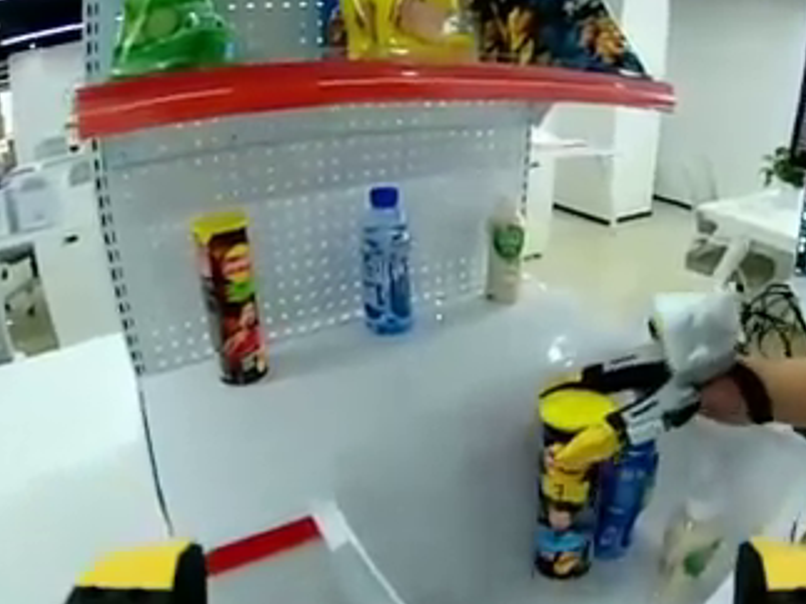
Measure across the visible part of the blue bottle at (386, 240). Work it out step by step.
Physical size ≈ 20.9 cm
Endpoints: (386, 185), (386, 333)
Size in pixels = 333 - 185 = 148 px
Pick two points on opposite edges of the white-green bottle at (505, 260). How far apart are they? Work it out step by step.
Physical size ≈ 17.2 cm
Endpoints: (505, 198), (505, 303)
Size in pixels = 303 - 198 = 105 px
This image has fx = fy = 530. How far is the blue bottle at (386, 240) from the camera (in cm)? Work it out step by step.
Depth = focal length * physical size / size in pixels = 530 * 20.9 / 148 = 74.8 cm
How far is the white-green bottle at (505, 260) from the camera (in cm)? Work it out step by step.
Depth = focal length * physical size / size in pixels = 530 * 17.2 / 105 = 86.8 cm
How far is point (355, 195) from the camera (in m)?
0.76
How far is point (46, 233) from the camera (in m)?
1.81
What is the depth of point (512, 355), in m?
0.73
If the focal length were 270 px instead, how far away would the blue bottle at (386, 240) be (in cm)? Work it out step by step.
Depth = focal length * physical size / size in pixels = 270 * 20.9 / 148 = 38.1 cm
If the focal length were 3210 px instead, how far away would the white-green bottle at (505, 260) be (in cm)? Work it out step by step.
Depth = focal length * physical size / size in pixels = 3210 * 17.2 / 105 = 525.8 cm
